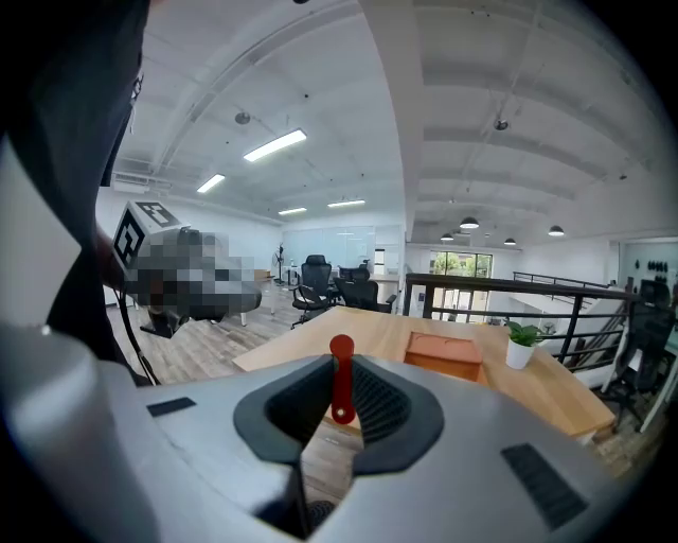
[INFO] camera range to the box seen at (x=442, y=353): 0.4 meters.
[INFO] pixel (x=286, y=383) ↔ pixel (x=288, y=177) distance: 5.6 meters.
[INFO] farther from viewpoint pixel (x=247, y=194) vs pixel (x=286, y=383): Pixel (x=247, y=194).
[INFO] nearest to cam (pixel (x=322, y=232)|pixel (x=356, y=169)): Pixel (x=356, y=169).
